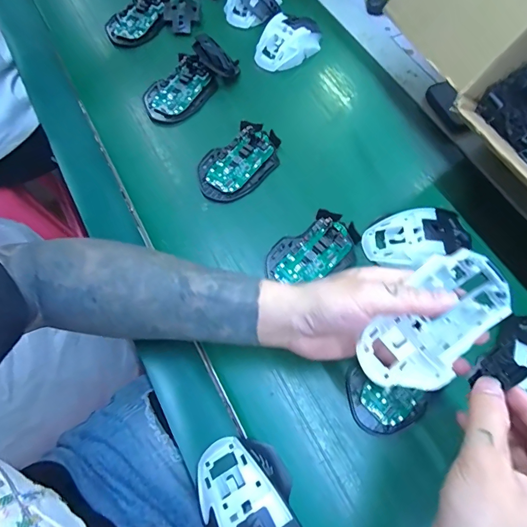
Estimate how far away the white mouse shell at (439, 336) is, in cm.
27.1
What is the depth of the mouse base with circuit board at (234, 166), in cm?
44.0
